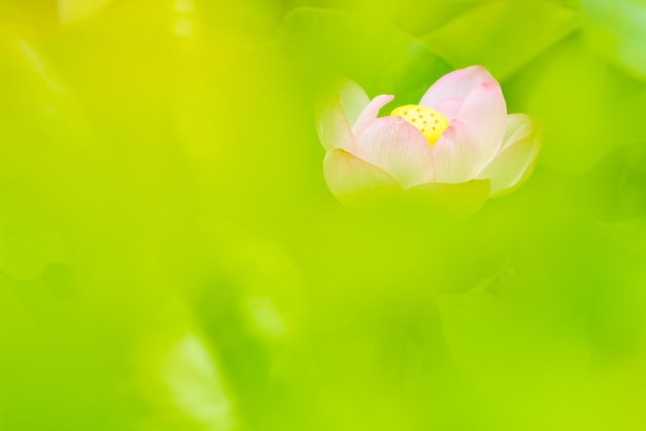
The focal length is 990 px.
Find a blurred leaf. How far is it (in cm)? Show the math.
Pixel: (363, 52)
Edge pixels: (285, 23), (435, 79)
Span in pixels = √((435 - 285)² + (79 - 23)²) = 160 px
Real span ≈ 13.0 cm
Depth = focal length · real span / span in pixels = 990 · 13.0 / 160 = 80.4 cm
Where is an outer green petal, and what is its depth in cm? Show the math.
Pixel: (514, 155)
Edge pixels: (493, 194), (533, 119)
Span in pixels = √((533 - 493)² + (194 - 119)²) = 85 px
Real span ≈ 6.1 cm
Depth = focal length · real span / span in pixels = 990 · 6.1 / 85 = 71.0 cm
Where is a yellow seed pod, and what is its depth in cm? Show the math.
Pixel: (423, 120)
Edge pixels: (395, 108), (444, 130)
Span in pixels = √((444 - 395)² + (130 - 108)²) = 54 px
Real span ≈ 3.9 cm
Depth = focal length · real span / span in pixels = 990 · 3.9 / 54 = 71.5 cm
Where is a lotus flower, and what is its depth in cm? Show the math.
Pixel: (427, 141)
Edge pixels: (326, 147), (541, 132)
Span in pixels = √((541 - 326)² + (147 - 132)²) = 216 px
Real span ≈ 15.3 cm
Depth = focal length · real span / span in pixels = 990 · 15.3 / 216 = 70.1 cm
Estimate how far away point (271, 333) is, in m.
0.68
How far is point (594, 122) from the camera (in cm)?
78.6
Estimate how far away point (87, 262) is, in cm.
69.4
